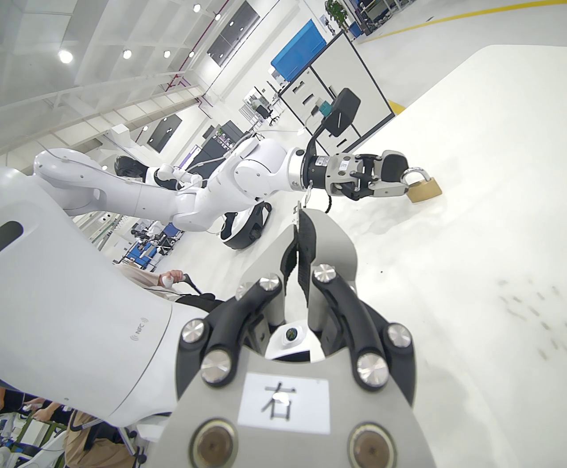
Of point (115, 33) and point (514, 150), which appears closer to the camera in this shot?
point (514, 150)

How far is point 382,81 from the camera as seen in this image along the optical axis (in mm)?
3114

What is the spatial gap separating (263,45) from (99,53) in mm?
3855

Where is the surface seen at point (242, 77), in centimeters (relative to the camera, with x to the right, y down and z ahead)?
(-136.9, -410.3, 579.2)

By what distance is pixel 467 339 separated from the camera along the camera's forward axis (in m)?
0.197

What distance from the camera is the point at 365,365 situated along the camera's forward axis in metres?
0.056

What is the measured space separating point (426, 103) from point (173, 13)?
6.057 metres

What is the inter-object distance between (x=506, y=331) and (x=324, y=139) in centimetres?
242.0

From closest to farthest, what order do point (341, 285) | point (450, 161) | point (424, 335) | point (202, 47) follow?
1. point (341, 285)
2. point (424, 335)
3. point (450, 161)
4. point (202, 47)

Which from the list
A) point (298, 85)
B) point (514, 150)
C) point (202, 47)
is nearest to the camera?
point (514, 150)

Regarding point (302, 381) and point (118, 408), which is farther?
point (118, 408)

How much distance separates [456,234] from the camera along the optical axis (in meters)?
0.264

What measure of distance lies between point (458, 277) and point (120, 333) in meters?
0.477

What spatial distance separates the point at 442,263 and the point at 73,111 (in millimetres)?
5761

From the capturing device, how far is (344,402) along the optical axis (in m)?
0.050

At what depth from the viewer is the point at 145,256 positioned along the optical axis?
4.341 m

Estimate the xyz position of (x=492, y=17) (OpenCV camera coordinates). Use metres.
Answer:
(2.147, -2.218, 1.978)

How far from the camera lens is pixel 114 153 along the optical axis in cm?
430.3

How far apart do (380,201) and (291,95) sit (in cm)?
208.5

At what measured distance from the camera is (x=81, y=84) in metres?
3.348

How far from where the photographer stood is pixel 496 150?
0.943ft

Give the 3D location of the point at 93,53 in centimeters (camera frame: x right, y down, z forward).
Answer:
(-334.8, -285.6, 311.2)

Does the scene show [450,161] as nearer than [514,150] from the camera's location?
No
